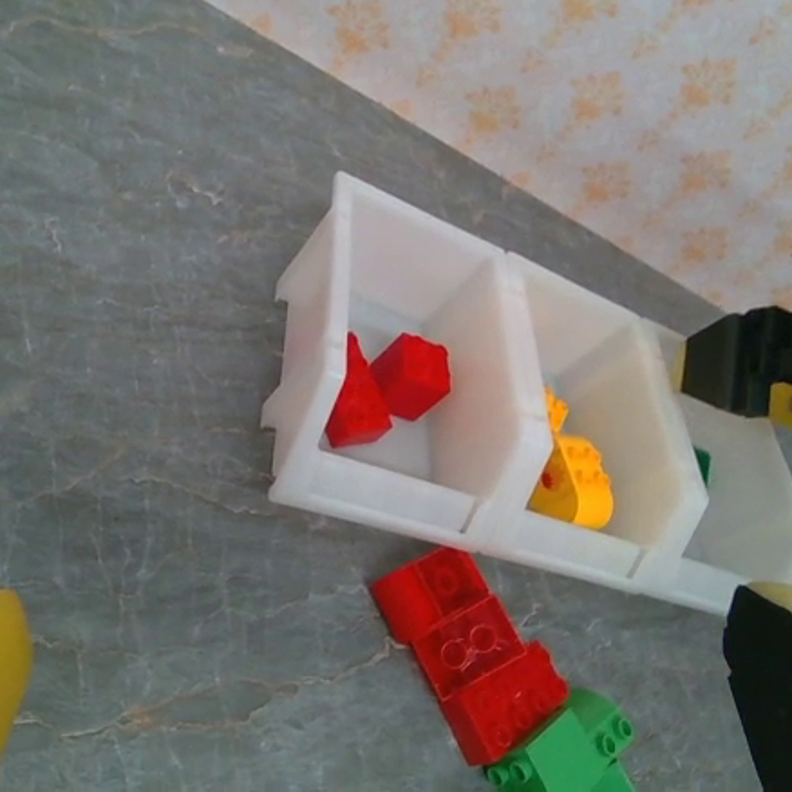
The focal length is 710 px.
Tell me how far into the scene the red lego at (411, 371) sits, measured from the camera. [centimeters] about 40.2 cm
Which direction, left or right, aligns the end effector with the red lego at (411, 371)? right
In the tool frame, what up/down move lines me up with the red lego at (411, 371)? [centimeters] 10.9 cm down
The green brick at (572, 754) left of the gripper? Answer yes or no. no
